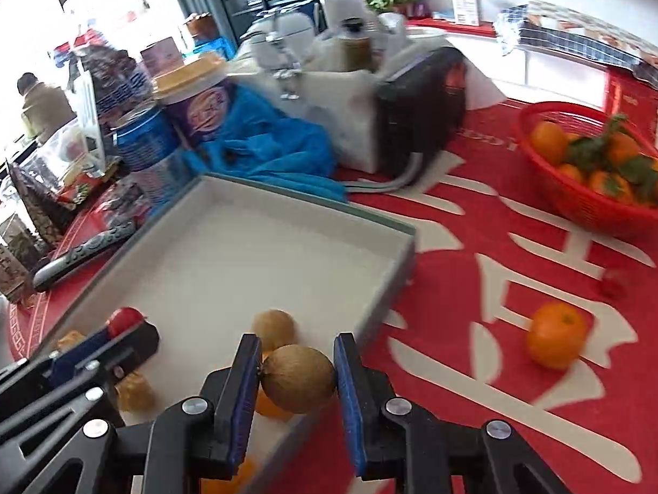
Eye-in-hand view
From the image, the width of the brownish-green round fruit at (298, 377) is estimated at 2.4cm.
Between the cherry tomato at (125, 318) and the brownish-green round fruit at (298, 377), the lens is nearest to the brownish-green round fruit.
